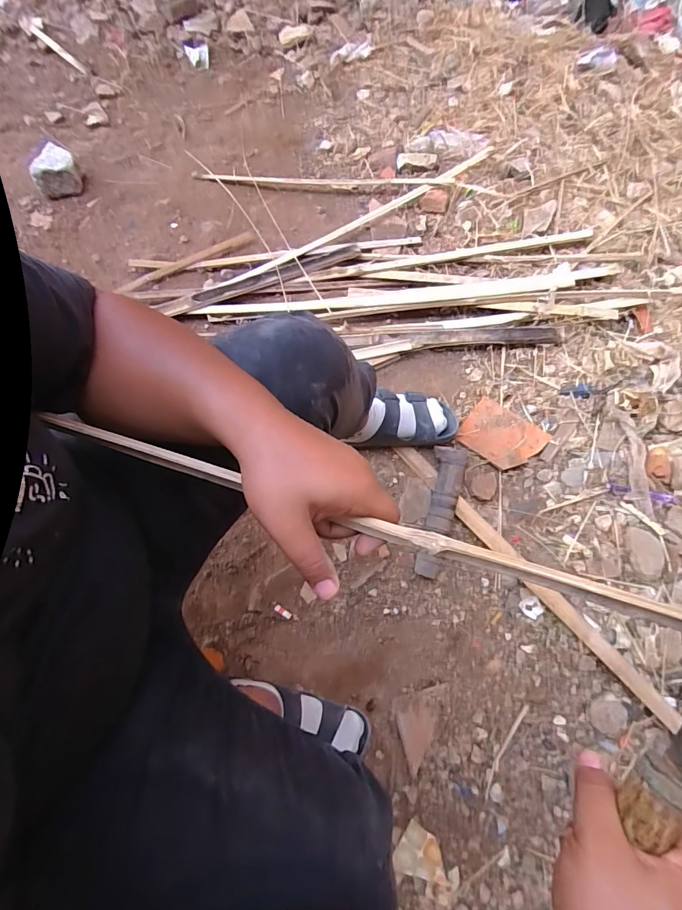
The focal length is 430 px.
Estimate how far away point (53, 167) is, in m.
1.080
